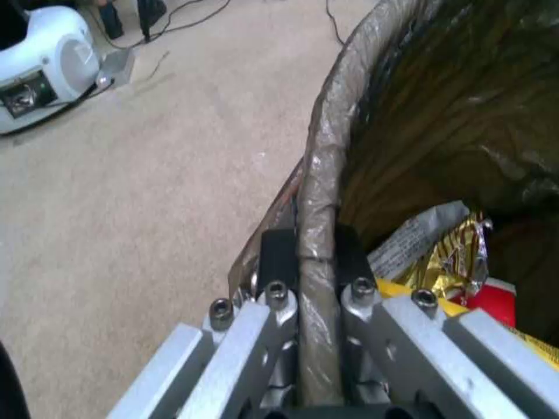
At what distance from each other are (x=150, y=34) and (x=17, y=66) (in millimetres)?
657

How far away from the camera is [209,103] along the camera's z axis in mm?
1062

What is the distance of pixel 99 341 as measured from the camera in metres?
0.595

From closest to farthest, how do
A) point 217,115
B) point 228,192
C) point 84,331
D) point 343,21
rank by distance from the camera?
point 84,331 < point 228,192 < point 217,115 < point 343,21

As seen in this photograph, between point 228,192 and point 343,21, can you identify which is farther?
point 343,21

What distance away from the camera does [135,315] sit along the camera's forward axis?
24.31 inches

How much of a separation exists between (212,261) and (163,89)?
29.97 inches

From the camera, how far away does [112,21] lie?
1.566 m

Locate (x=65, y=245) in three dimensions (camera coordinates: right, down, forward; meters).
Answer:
(-0.574, 0.071, 0.765)

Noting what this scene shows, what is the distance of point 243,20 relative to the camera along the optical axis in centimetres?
146.5

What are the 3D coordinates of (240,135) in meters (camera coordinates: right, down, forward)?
(-0.119, -0.184, 0.923)

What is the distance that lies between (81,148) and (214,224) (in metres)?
0.649

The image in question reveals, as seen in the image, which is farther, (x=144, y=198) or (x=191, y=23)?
(x=191, y=23)

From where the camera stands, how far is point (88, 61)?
120.5cm

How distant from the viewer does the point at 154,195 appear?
0.825 meters

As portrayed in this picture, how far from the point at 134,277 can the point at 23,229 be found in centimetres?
43.9

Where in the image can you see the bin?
(448, 134)

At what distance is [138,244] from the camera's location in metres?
0.730
